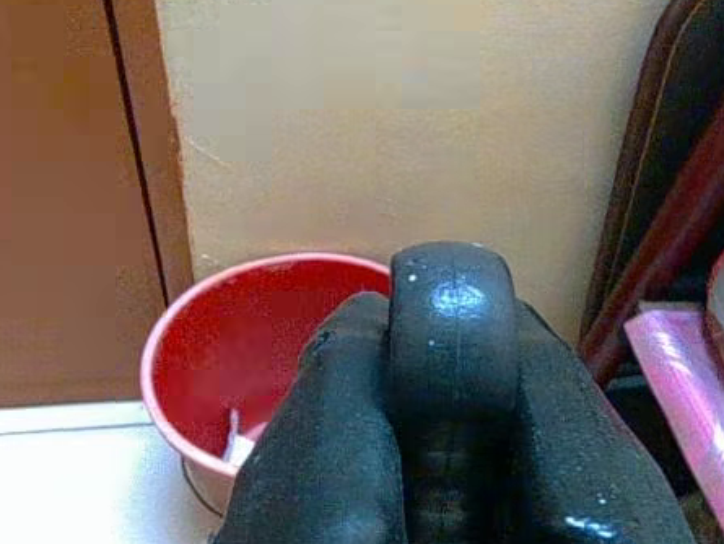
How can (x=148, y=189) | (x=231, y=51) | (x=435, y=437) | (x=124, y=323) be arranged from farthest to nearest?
(x=124, y=323)
(x=148, y=189)
(x=231, y=51)
(x=435, y=437)

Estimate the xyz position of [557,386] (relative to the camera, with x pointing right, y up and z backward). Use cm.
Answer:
(2.0, -1.2, -6.7)

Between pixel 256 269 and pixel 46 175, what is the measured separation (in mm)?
225

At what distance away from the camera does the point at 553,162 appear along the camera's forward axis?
0.687 metres

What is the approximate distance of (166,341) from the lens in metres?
0.671

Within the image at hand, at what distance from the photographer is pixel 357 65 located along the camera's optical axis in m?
0.592

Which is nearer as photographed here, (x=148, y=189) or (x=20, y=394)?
(x=148, y=189)

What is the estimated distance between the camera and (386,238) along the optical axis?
0.736 metres

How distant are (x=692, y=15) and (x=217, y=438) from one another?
2.150 feet

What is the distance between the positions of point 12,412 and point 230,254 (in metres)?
0.409

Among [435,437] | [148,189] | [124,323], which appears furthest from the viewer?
[124,323]

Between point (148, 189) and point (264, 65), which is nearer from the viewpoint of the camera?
point (264, 65)

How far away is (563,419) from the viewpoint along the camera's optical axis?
2.50 inches

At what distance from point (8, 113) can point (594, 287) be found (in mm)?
620

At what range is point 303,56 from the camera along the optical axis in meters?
0.583

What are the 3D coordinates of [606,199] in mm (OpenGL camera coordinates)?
(272, 81, -731)

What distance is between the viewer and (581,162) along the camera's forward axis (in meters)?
0.691

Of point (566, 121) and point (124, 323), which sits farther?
point (124, 323)

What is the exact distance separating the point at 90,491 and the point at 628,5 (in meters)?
0.802

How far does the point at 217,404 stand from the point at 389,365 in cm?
74.7

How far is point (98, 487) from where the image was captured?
0.822m

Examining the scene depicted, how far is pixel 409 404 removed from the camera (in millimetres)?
66

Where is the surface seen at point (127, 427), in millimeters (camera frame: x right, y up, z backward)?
(-313, -208, -880)
